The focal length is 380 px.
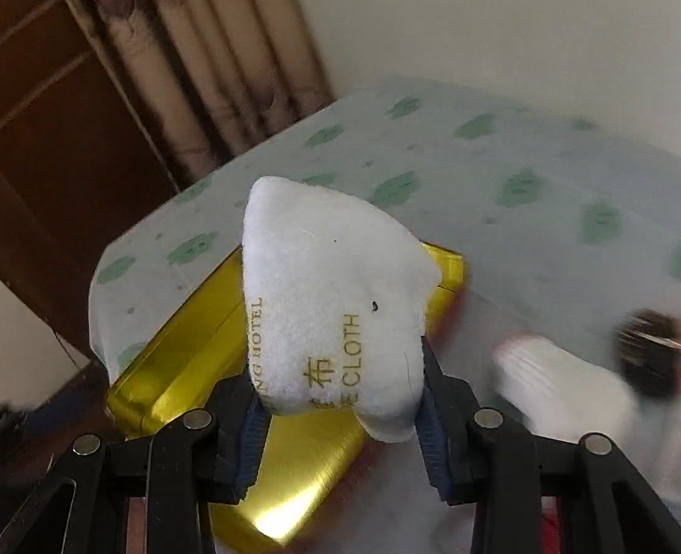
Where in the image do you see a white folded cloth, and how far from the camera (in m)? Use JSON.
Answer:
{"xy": [332, 305], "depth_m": 0.107}

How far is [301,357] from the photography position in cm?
10.1

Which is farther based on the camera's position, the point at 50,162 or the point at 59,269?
the point at 59,269

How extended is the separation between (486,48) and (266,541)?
0.604 meters

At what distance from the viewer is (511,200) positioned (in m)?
0.346

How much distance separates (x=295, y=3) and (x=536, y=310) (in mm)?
807

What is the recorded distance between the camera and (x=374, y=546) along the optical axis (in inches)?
7.30

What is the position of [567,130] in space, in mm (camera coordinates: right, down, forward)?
(285, -178, 391)

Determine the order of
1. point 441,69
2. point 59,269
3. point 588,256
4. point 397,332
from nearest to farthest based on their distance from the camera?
point 397,332, point 588,256, point 441,69, point 59,269

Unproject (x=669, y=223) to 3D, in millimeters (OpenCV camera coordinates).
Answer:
(319, -43, 265)

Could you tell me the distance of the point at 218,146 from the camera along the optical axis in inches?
32.31

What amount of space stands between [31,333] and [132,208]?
0.559m

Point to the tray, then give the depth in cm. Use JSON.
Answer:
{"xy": [183, 373], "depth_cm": 28.3}

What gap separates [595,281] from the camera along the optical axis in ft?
0.859

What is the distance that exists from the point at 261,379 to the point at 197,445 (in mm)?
28

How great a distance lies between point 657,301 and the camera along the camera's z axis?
0.229 meters

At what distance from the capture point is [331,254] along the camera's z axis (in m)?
0.114

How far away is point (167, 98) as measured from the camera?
66.9 cm

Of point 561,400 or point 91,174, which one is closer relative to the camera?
point 561,400
